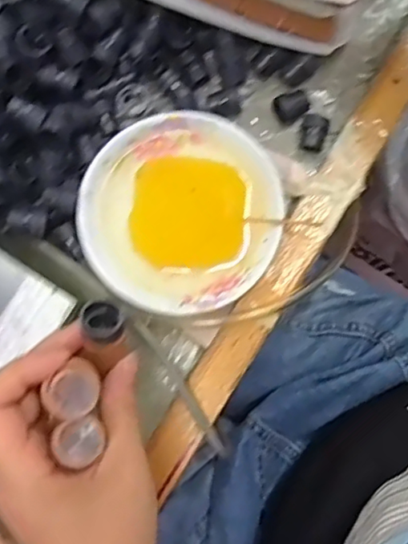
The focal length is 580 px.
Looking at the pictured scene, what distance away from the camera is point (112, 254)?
38.6 centimetres

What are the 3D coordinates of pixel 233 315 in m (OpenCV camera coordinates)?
(0.019, 0.028, 0.381)

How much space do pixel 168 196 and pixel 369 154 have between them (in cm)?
14.1

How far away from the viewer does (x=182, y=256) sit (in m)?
0.394

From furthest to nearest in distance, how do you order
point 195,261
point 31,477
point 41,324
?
point 195,261 → point 41,324 → point 31,477

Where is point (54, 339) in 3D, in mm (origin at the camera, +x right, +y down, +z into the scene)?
(-71, 32, 278)

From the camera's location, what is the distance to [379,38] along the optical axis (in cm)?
42.6

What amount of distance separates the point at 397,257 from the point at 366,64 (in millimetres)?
374

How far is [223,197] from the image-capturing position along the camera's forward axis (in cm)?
39.5

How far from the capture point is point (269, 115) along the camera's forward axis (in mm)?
428

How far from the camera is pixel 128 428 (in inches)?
11.32

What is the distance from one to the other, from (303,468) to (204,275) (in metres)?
0.210

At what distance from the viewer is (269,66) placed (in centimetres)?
41.9

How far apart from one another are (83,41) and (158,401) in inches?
9.98

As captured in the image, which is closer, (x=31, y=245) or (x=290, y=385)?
(x=31, y=245)

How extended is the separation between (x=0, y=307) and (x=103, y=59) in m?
0.178

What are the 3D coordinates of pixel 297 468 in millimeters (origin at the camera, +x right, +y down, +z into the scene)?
(78, 163, 497)

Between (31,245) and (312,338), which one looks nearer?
(31,245)

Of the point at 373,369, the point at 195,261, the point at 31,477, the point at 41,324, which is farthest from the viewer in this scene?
the point at 373,369

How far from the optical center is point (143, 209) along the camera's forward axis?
394mm

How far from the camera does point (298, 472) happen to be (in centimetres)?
49.5

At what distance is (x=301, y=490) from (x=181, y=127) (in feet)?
1.004

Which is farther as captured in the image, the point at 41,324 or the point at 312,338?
the point at 312,338
